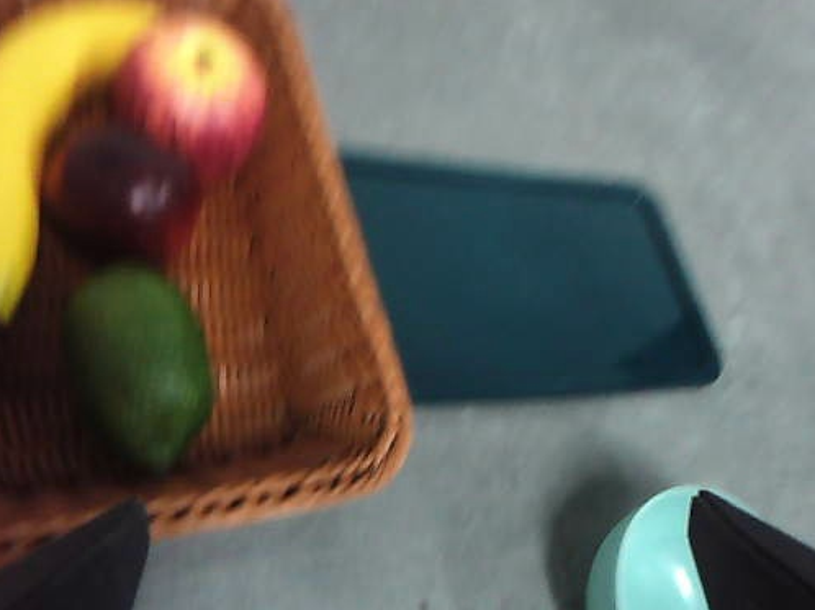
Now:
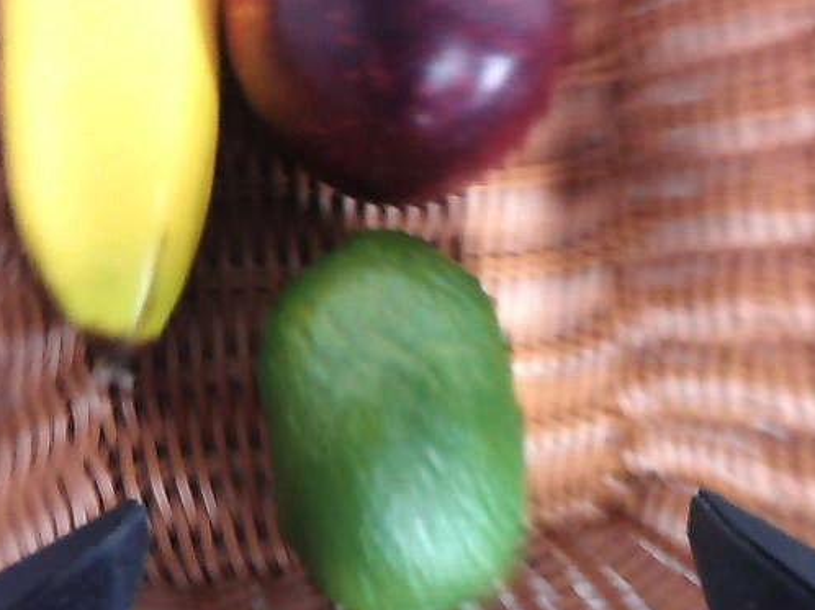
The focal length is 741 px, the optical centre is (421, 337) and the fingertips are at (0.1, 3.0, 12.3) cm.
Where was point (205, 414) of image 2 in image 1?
[29, 394]
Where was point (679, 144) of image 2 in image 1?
[279, 250]
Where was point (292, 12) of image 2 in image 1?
[72, 171]
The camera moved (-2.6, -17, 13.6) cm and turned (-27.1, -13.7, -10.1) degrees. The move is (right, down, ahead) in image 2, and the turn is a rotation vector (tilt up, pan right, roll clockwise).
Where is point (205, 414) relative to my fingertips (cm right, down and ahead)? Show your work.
In image 1: (29, 394)
Lens distortion: small
With the camera's turn undone = (29, 394) rotated by (27.1, 13.7, 10.1) degrees = (237, -18)
Disparity in y = -18 − 414 = -432 px
Pixels from centre = -18 − 337 = -355 px
Depth = (focal length × move down − pixels from centre × move ahead) ÷ disparity = (741 × (-17) − (-355) × 13.6) ÷ (-432) = (-12597 − (-4828)) ÷ (-432) = -7769 ÷ (-432) = 18.0 cm
Right of the camera = (x − centre x) × depth ÷ focal length = (205 − 421) × 18.0 ÷ 741 = -5.2 cm
Down from the camera = (y − centre y) × depth ÷ focal length = (414 − 337) × 18.0 ÷ 741 = 1.9 cm
From the fingertips = (right, down, depth) − fingertips = (-5.2, 1.9, 18.0) − (0.1, 3.0, 12.3) = (-5.3, -1.1, 5.7) cm
Between the fingers? no
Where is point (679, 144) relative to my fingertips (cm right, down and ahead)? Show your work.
In image 1: (279, 250)
Lens distortion: small
With the camera's turn undone = (279, 250) rotated by (27.1, 13.7, 10.1) degrees = (506, -167)
Disparity in y = -167 − 144 = -311 px
Pixels from centre = -167 − 337 = -504 px
Depth = (focal length × move down − pixels from centre × move ahead) ÷ disparity = (741 × (-17) − (-504) × 13.6) ÷ (-311) = (-12597 − (-6854.4)) ÷ (-311) = -5742.6 ÷ (-311) = 18.5 cm
Right of the camera = (x − centre x) × depth ÷ focal length = (679 − 421) × 18.5 ÷ 741 = 6.4 cm
Down from the camera = (y − centre y) × depth ÷ focal length = (144 − 337) × 18.5 ÷ 741 = -4.8 cm
From the fingertips = (right, down, depth) − fingertips = (6.4, -4.8, 18.5) − (0.1, 3.0, 12.3) = (6.3, -7.8, 6.2) cm
Between the fingers? no
